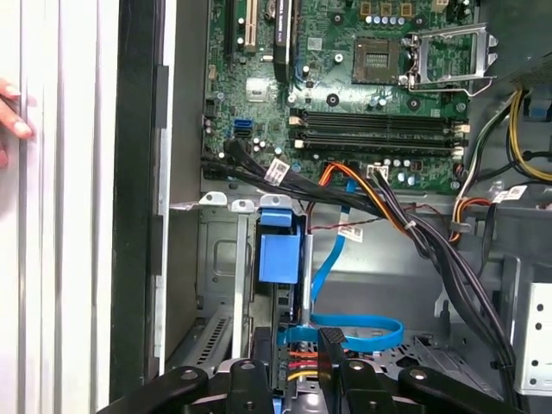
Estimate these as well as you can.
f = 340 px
Point x=102, y=172 is at a depth of 0.352 metres.
The distance between the lens and point x=96, y=284 is 0.359 metres.
Point x=515, y=387 appears at a camera distance of 0.186 metres.
From where the picture was taken, point x=473, y=341 is about 0.296 metres away.
